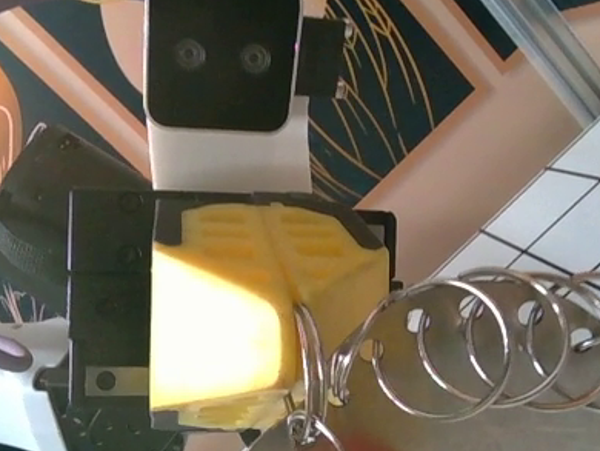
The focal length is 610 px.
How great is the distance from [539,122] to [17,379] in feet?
2.236

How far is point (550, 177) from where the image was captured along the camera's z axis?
698 mm

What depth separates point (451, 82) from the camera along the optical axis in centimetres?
74.8

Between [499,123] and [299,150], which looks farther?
[499,123]

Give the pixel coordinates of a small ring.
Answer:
(303, 431)

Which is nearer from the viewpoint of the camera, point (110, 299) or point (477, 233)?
point (110, 299)

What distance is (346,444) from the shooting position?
0.351ft

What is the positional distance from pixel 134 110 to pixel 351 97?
0.254 meters

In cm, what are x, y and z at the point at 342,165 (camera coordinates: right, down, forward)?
(5.0, -7.1, 74.9)

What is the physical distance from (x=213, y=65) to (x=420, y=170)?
615 mm

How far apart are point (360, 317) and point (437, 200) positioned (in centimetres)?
67.8

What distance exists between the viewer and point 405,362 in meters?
0.108

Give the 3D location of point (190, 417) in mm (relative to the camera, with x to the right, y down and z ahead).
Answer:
(-23, 41, 125)

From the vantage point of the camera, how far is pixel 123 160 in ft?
2.335

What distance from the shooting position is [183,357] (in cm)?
11.4

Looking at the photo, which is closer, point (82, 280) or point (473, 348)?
point (473, 348)

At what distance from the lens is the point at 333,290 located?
0.360 feet

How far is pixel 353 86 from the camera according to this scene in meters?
0.734
